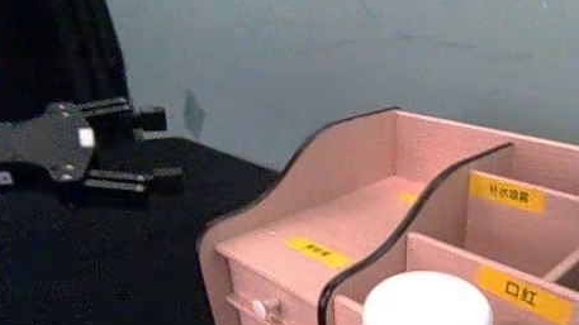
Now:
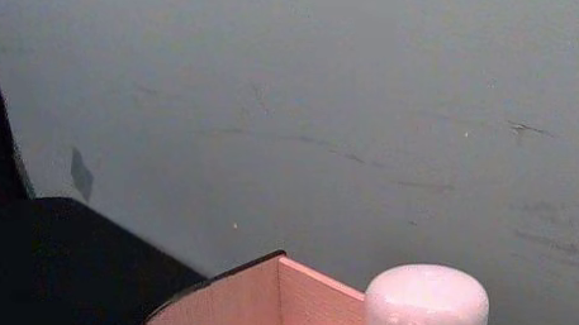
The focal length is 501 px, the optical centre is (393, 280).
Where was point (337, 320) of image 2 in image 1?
[445, 151]
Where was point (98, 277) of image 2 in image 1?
[220, 185]
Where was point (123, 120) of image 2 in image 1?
[238, 54]
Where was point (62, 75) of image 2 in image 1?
[184, 24]
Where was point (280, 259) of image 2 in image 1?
[397, 112]
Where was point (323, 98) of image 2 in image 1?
out of view
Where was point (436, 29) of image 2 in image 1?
out of view
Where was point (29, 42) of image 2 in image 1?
[156, 0]
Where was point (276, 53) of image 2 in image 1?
out of view
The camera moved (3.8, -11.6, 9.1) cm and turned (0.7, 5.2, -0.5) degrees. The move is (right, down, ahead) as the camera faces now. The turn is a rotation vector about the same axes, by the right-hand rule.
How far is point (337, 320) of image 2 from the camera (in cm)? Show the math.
In image 1: (445, 151)
Lens distortion: small
With the camera's turn undone = (445, 151) rotated by (-0.7, -5.2, 0.5) degrees = (400, 158)
Parallax in y = 158 - 320 = -162 px
Pixels from centre = 158 - 280 = -122 px
Depth = (focal length × move down - pixels from centre × move ahead) / parallax = (501 × (-11.6) - (-122) × 9.1) / (-162) = (-5811.6 - (-1110.2)) / (-162) = -4701.4 / (-162) = 29.0 cm
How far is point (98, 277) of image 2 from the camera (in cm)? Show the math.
In image 1: (220, 185)
Lens distortion: small
With the camera's turn undone = (220, 185) rotated by (-0.7, -5.2, 0.5) degrees = (169, 186)
Parallax in y = 186 - 277 = -91 px
Pixels from centre = 186 - 280 = -94 px
Depth = (focal length × move down - pixels from centre × move ahead) / parallax = (501 × (-11.6) - (-94) × 9.1) / (-91) = (-5811.6 - (-855.4)) / (-91) = -4956.2 / (-91) = 54.5 cm
